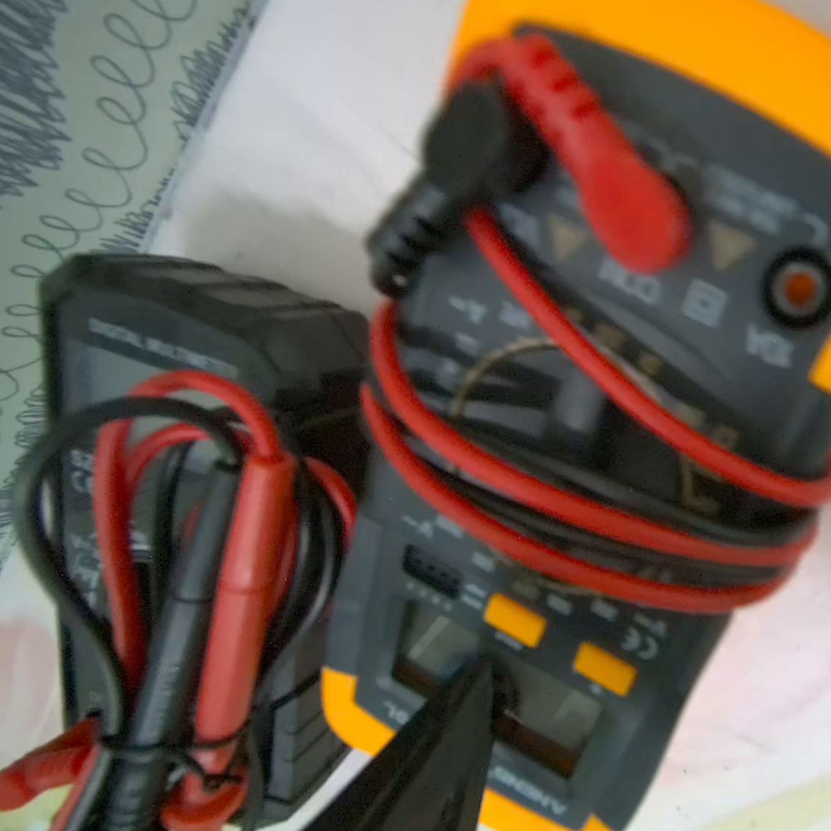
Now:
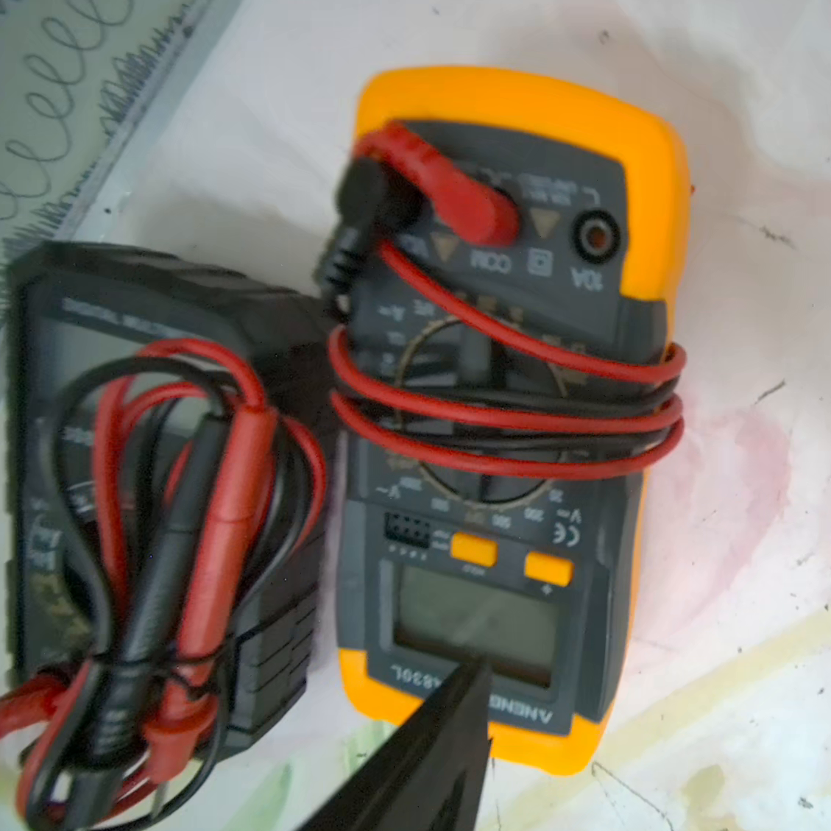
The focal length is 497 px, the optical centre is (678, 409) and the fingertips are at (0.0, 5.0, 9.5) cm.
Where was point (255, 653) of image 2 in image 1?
[290, 720]
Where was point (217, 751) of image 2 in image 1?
[254, 820]
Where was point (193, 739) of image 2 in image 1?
[220, 821]
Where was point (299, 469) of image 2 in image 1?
[327, 522]
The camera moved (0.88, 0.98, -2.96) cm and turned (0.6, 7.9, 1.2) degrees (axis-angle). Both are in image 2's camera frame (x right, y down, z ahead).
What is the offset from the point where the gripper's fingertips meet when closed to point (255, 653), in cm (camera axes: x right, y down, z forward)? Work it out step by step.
In image 1: (290, 720)
Lens distortion: small
Without the rotation = (290, 720) rotated by (-0.6, -7.9, -1.2) degrees = (170, 779)
Parallax in y = 779 − 653 = 126 px
Pixels from centre = 779 − 409 = 370 px
Depth = (focal length × move down − pixels from centre × move ahead) ÷ parallax = (497 × 0.98 − 370 × (-2.96)) ÷ 126 = (487.06 − (-1095.2)) ÷ 126 = 1582.26 ÷ 126 = 12.6 cm
Right of the camera ≈ -10.8 cm
Down from the camera ≈ 5.8 cm
Offset = (right, down, depth) − fingertips = (-10.8, 5.8, 12.6) − (0.0, 5.0, 9.5) = (-10.8, 0.8, 3.1) cm
Would closing now pinch that exact spot? no
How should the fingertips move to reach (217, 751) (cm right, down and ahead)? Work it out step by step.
In image 1: (254, 820)
Lens distortion: small
Without the rotation = (254, 820) rotated by (-0.6, -7.9, -1.2) degrees = (124, 900)
Parallax in y = 900 − 751 = 149 px
Pixels from centre = 900 − 409 = 491 px
Depth = (focal length × move down − pixels from centre × move ahead) ÷ parallax = (497 × 0.98 − 491 × (-2.96)) ÷ 149 = (487.06 − (-1453.36)) ÷ 149 = 1940.42 ÷ 149 = 13.0 cm
Right of the camera ≈ -12.1 cm
Down from the camera ≈ 8.4 cm
Offset = (right, down, depth) − fingertips = (-12.1, 8.4, 13.0) − (0.0, 5.0, 9.5) = (-12.1, 3.4, 3.5) cm
Would closing now pinch that exact spot? no
